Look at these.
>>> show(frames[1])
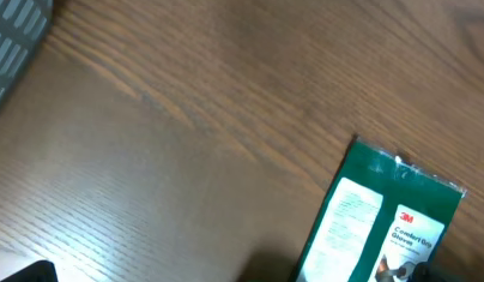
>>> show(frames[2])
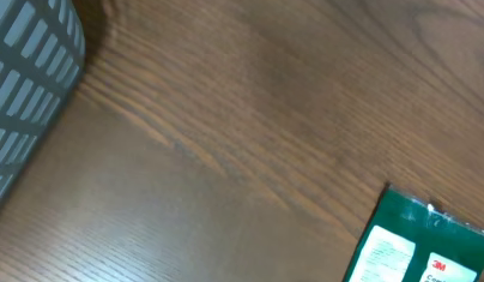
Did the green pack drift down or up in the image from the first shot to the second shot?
down

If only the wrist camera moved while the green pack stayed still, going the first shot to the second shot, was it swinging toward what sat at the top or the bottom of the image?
the top

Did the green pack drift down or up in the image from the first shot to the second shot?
down

